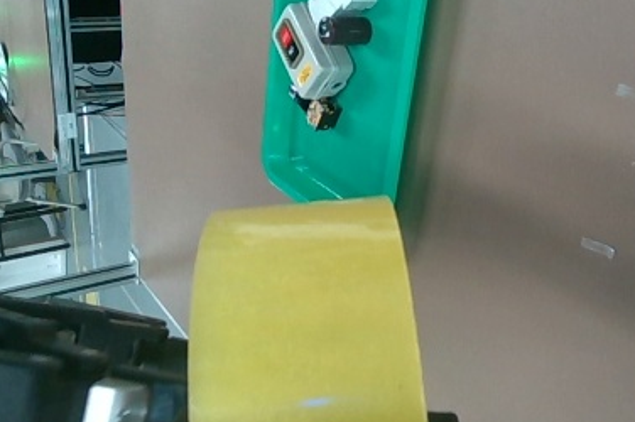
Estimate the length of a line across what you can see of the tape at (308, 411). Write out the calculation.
True span ≈ 5.5 cm
Edge pixels: (190, 420), (423, 398)
Apparent span = √((423 - 190)² + (420 - 398)²) = 234 px
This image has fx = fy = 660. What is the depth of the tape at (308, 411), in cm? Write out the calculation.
Depth = focal length × true span / apparent span = 660 × 5.5 / 234 = 15.5 cm
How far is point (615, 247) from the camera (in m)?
0.526
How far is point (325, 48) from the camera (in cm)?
72.6
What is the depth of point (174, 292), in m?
1.385
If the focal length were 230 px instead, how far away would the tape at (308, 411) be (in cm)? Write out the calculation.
Depth = focal length × true span / apparent span = 230 × 5.5 / 234 = 5.4 cm
